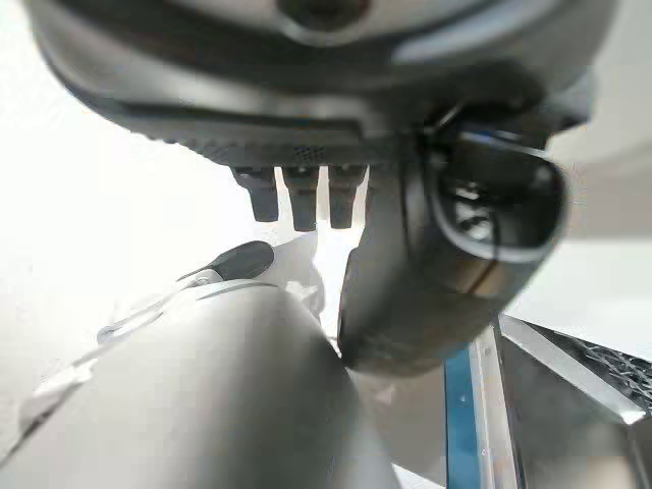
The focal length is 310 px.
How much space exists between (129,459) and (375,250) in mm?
50

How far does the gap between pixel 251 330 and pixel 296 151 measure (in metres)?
0.042

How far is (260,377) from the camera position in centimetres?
6.2

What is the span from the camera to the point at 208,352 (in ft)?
0.210

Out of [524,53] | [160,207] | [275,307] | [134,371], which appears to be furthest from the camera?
[160,207]

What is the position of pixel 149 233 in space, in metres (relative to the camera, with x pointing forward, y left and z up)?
(0.523, 0.322, 0.040)

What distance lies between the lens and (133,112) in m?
0.050

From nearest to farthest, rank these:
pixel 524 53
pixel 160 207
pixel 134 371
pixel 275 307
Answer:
pixel 524 53 → pixel 134 371 → pixel 275 307 → pixel 160 207

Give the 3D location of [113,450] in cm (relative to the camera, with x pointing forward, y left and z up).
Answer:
(4.5, 3.3, -2.8)

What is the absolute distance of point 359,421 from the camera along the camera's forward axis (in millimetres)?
68

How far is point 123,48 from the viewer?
0.042 meters

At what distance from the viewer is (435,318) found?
0.177ft

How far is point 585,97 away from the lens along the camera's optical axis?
0.073 metres

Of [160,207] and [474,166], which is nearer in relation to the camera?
[474,166]

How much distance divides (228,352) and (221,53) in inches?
2.11

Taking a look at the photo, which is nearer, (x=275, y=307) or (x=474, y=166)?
(x=474, y=166)

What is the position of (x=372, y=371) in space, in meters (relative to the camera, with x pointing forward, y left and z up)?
(0.082, -0.009, -0.030)

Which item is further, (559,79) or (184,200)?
(184,200)

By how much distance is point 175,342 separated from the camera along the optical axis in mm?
68

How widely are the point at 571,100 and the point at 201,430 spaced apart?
0.094 metres

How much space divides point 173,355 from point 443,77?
6.9 centimetres

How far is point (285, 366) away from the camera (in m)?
0.068

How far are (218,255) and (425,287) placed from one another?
0.572m
